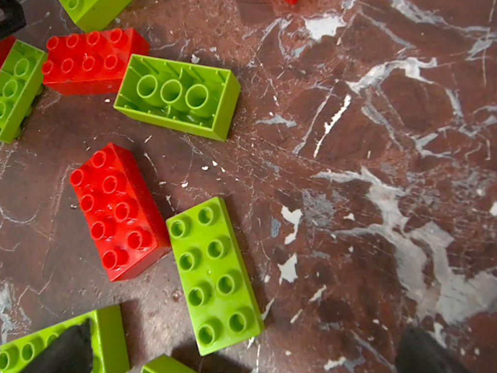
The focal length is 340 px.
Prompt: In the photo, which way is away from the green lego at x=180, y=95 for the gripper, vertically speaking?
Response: Down.

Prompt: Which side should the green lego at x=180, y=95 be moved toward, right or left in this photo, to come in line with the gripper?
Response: Right.

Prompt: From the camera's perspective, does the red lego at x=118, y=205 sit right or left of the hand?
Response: Left.

